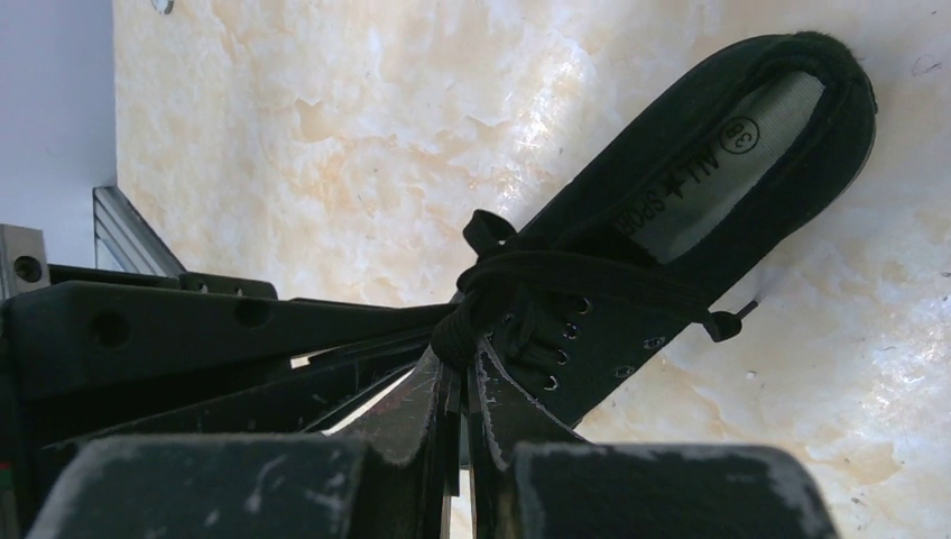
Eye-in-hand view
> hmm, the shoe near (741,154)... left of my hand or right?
right
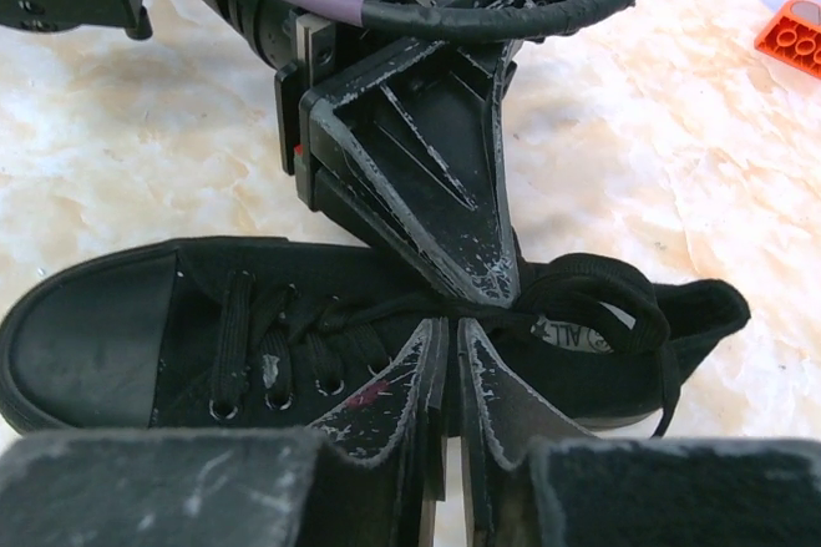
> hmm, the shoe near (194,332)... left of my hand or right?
left
